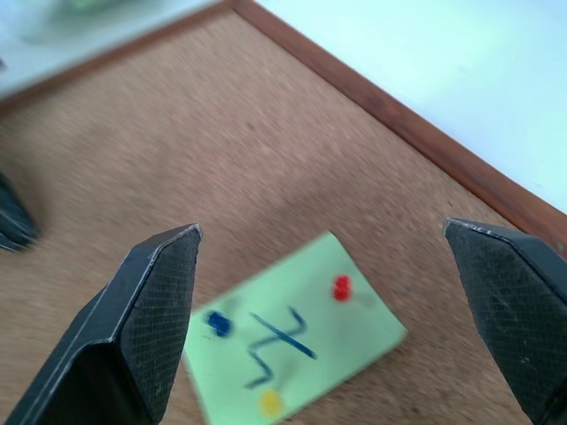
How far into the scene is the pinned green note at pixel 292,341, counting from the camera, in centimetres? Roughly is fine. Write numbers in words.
Thirteen centimetres.

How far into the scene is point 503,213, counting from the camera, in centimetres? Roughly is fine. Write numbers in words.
Sixteen centimetres.

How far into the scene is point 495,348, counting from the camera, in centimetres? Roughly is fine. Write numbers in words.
Eight centimetres.

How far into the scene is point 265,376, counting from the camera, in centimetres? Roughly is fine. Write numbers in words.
Thirteen centimetres.

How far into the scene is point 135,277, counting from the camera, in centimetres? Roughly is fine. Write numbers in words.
Seven centimetres.

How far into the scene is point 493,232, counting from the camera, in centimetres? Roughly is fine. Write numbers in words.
Eight centimetres.

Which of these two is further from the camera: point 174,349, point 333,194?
Point 333,194.

